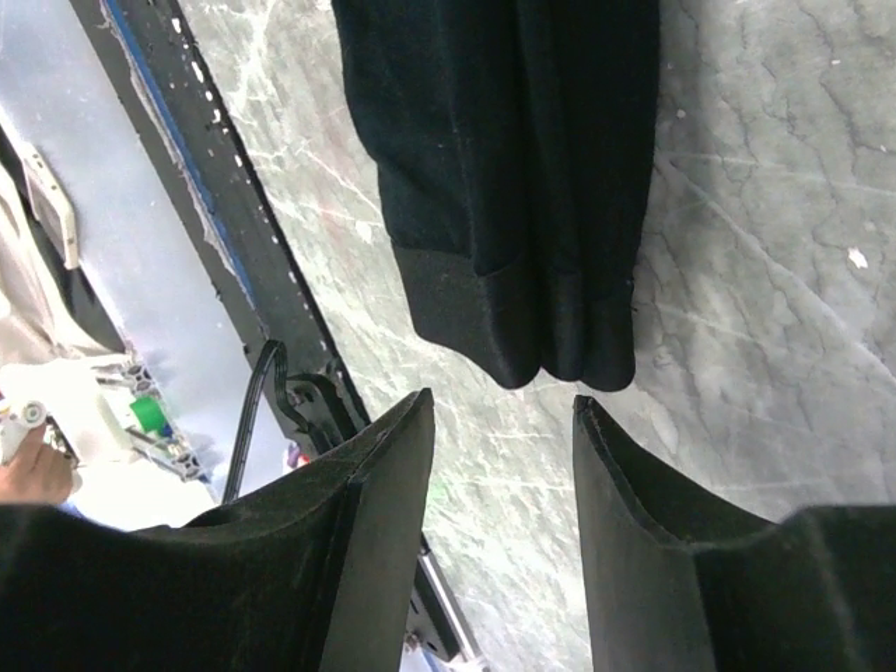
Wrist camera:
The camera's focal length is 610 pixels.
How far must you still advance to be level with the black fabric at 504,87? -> 3.4 cm
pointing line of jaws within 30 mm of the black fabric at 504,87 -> no
